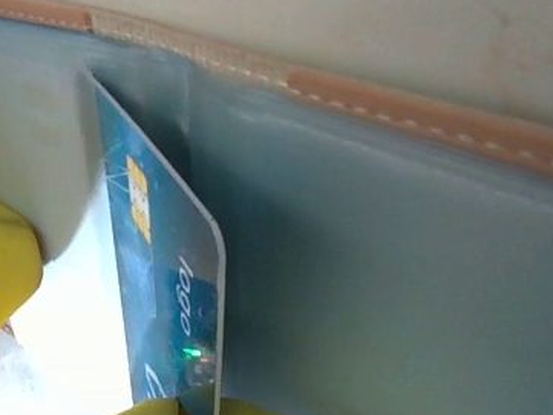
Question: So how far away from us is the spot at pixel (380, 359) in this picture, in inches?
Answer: 4

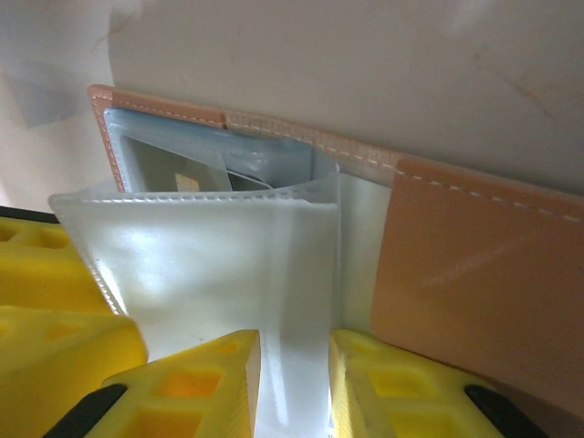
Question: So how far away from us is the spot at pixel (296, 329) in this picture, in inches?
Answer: 4

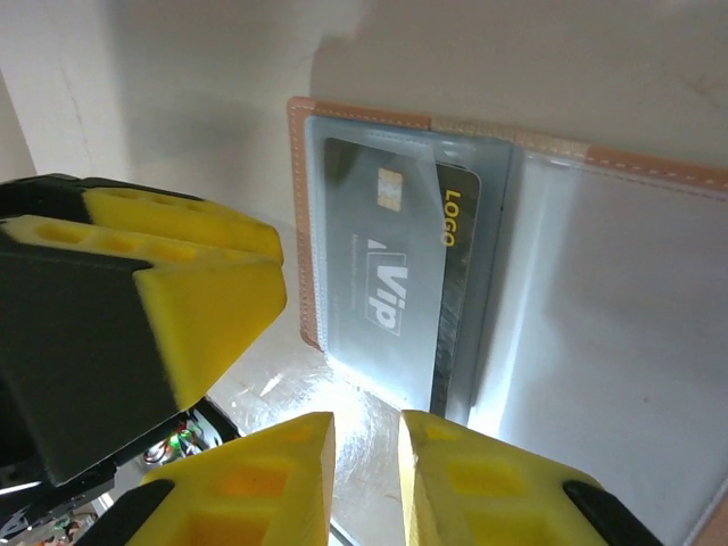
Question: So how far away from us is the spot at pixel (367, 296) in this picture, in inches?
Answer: 6

